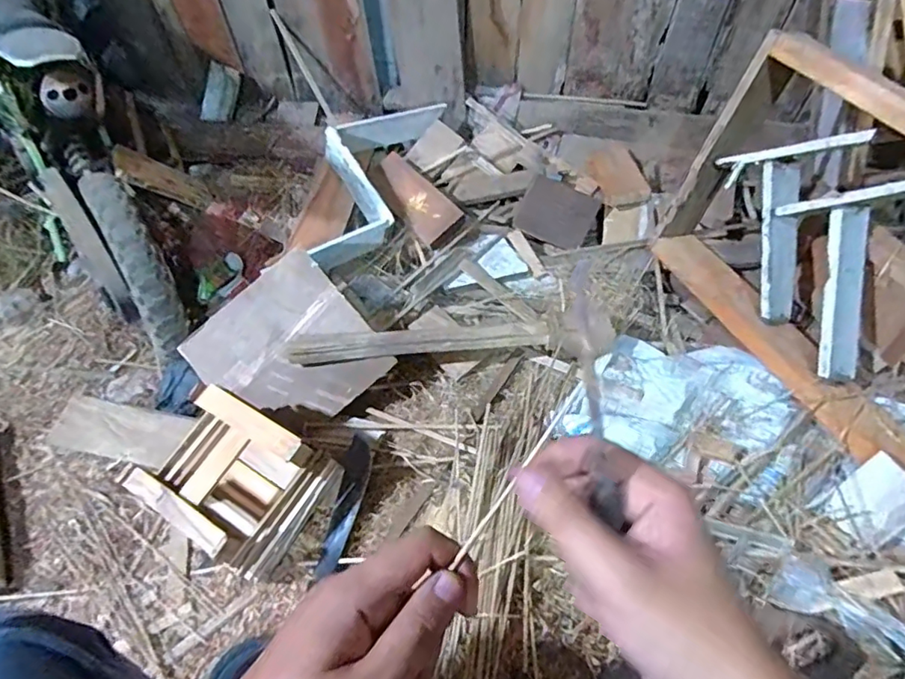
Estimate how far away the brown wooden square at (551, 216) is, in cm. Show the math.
Edge pixels: (522, 197), (590, 231)
Actual size ~ 16.6 cm
Apparent size = sqrt((590 - 522)**2 + (231 - 197)**2) = 76 px
Focal length ~ 550 px
Depth = focal length * actual size / apparent size = 550 * 16.6 / 76 = 120.1 cm
